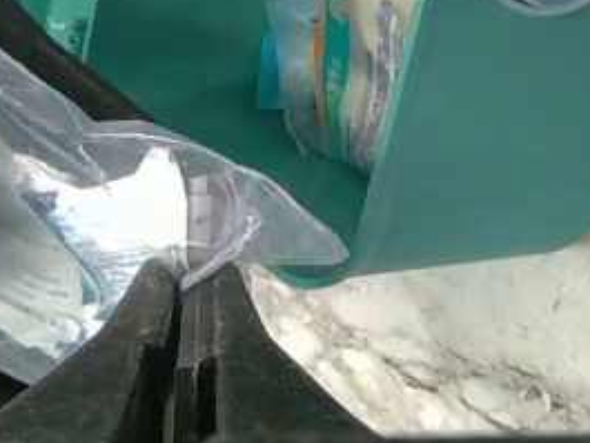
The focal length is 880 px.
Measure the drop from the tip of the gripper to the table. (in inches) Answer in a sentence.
To bring its tips level with the table, the hand must descend 7.8 in.

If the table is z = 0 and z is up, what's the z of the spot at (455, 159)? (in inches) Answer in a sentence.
Relative to the table, the height of the spot at (455, 159) is 3.8 in.

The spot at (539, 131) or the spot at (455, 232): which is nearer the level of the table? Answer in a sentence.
Of the spot at (539, 131) and the spot at (455, 232), the spot at (539, 131) is lower.

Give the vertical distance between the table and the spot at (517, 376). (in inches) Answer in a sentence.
Measured up from the table, the spot at (517, 376) is at 0.0 in.

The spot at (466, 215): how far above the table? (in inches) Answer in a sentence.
The spot at (466, 215) is 3.3 in above the table.

